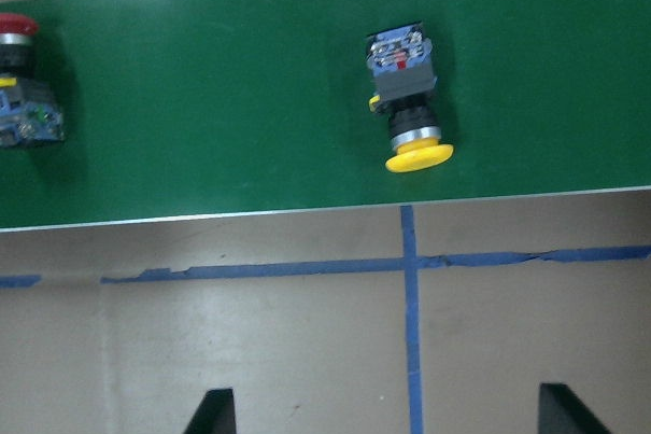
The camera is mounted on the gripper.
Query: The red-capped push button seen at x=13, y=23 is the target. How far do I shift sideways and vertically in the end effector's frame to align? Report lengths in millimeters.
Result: left: 216 mm; up: 161 mm
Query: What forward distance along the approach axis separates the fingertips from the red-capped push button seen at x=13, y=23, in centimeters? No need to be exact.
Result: approximately 16 cm
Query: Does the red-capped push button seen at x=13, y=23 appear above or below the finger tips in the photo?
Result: above
